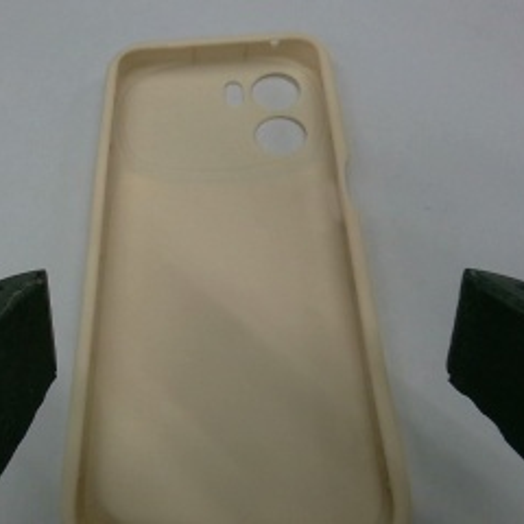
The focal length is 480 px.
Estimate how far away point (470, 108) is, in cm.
16.9
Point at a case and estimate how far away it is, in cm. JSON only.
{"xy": [230, 328], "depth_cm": 13.6}
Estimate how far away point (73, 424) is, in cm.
12.2
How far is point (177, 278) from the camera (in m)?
0.144
